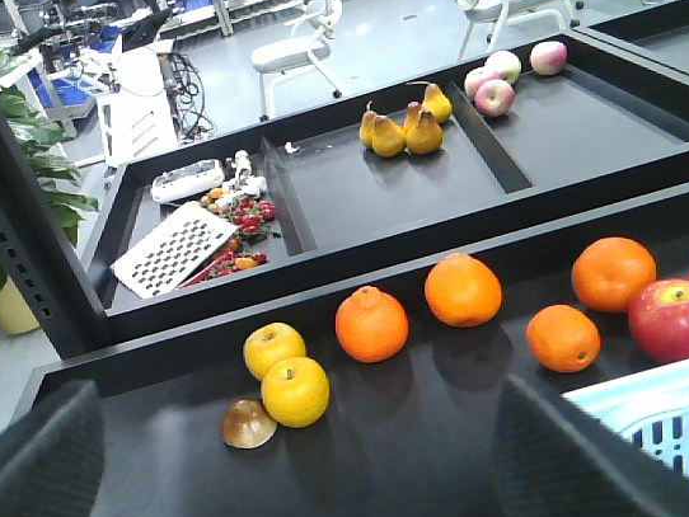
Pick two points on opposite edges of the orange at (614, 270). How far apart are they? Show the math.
Physical size ≈ 9.2 cm
Opposite edges: (584, 304), (639, 244)
Size in the image = √((639 - 584)² + (304 - 244)²) = 81 px
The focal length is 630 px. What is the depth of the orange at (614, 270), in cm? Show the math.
Distance = focal length × physical size / size in the image = 630 × 9.2 / 81 = 71.6 cm
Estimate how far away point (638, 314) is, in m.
0.671
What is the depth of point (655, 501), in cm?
7.7
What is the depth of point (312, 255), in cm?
94.8
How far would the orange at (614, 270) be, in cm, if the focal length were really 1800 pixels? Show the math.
Distance = focal length × physical size / size in the image = 1800 × 9.2 / 81 = 204.4 cm
